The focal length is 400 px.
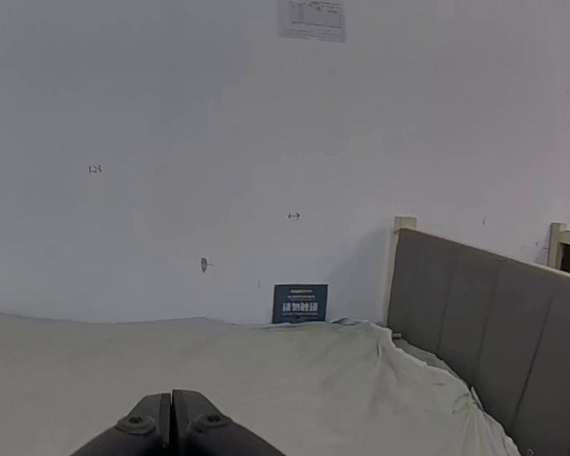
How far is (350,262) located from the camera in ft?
4.26

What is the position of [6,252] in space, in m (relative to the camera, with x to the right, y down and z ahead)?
(-0.863, 0.084, 1.037)

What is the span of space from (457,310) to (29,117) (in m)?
1.28

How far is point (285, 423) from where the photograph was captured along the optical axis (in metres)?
0.67

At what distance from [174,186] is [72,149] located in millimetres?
336

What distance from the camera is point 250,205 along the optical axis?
3.946 feet

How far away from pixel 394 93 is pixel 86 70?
3.226ft

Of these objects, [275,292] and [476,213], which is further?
[476,213]

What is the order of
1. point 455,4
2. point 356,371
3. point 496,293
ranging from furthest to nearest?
point 455,4 > point 356,371 > point 496,293

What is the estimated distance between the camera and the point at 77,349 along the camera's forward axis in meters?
0.86

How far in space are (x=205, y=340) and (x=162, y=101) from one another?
0.70m

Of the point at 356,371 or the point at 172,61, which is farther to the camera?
the point at 172,61

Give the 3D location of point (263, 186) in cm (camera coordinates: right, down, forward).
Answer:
(-6.3, -12.4, 120.5)

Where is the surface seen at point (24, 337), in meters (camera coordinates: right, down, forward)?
(-0.665, 0.298, 0.864)

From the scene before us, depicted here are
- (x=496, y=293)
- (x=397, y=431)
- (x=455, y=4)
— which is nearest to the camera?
(x=397, y=431)

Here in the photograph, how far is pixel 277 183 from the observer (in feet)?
3.98

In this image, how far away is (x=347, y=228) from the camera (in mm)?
1284

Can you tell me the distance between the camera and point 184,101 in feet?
3.67

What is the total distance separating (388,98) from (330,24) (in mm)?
300

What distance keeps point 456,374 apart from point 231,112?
92.2 cm

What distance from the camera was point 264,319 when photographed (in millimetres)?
1255

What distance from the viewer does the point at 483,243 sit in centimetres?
142.2

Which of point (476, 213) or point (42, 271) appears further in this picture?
point (476, 213)
